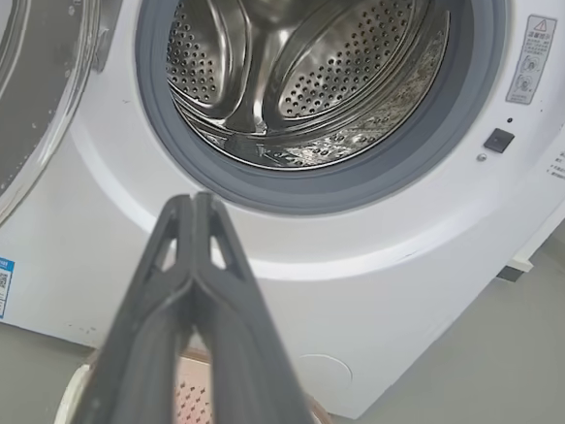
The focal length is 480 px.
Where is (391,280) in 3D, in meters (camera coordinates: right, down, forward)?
(0.125, 0.079, 0.599)

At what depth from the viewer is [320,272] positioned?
589 millimetres

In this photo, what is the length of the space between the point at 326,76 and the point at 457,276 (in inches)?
15.67

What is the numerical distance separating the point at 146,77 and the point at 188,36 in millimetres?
372

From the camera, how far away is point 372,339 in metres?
0.657

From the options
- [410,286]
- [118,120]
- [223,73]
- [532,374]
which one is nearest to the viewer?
[118,120]

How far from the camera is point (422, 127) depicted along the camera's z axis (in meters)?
0.529

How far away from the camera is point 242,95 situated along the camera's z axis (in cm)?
85.7

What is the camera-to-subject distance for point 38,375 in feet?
1.977

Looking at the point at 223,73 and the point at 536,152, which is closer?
the point at 536,152

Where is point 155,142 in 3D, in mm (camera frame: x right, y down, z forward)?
(-132, -74, 485)

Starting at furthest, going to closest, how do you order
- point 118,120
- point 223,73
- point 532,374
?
1. point 532,374
2. point 223,73
3. point 118,120

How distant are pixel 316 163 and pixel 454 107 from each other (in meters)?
0.158

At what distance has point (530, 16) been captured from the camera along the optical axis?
1.484 feet

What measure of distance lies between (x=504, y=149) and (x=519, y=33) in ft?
0.393

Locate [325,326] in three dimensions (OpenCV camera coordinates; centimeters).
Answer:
(5.2, 14.4, 63.7)

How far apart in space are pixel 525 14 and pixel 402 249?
0.269 m

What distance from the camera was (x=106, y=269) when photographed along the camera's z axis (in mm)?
554

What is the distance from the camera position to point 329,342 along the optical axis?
2.153 ft

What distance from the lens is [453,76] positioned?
49.6 cm

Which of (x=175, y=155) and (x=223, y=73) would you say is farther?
(x=223, y=73)

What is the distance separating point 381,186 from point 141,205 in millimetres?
265

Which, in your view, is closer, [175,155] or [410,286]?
[175,155]
